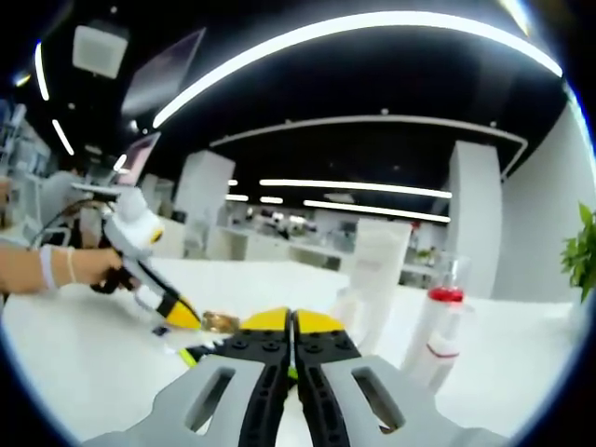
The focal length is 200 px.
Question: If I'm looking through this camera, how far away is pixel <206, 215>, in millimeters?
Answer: 4213 mm

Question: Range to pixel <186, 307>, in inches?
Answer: 8.6 in

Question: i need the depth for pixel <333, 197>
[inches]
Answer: 180.3 in

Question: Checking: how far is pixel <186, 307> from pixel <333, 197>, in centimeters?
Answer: 454.6 cm

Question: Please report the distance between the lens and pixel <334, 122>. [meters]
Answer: 2.650 m

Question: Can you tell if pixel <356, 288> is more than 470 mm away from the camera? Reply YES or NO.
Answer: NO

